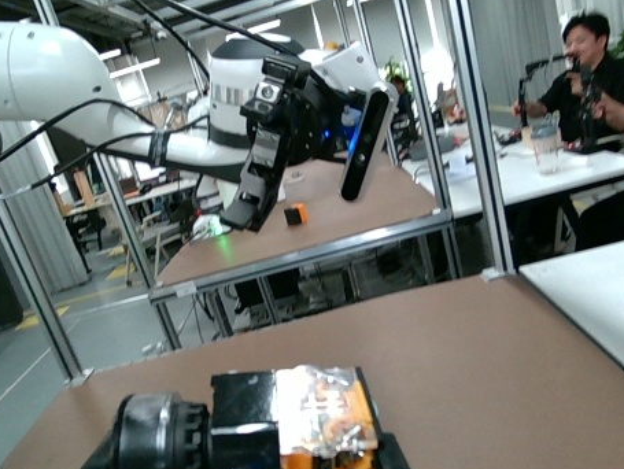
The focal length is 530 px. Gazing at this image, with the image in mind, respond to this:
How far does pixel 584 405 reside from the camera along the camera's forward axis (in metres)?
0.80

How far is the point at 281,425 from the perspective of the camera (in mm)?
130

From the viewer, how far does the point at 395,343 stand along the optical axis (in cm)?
112.1

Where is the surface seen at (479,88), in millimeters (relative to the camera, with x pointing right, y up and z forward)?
(369, 322, 1202)

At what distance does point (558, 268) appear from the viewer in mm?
1259

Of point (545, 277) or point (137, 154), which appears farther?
point (545, 277)

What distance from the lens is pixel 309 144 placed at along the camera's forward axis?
0.44 meters

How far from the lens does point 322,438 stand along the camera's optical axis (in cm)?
12.8

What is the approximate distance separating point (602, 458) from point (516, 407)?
15.3 cm

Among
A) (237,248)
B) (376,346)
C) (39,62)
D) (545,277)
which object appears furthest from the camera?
(237,248)

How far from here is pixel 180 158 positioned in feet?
1.70

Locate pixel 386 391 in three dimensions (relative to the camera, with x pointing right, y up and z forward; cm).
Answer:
(13.5, -28.8, 96.2)

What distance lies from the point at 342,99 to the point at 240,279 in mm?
1553

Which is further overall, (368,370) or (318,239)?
(318,239)

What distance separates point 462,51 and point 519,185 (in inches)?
42.65

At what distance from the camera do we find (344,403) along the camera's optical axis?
0.461ft

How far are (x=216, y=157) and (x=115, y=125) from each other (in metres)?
0.11
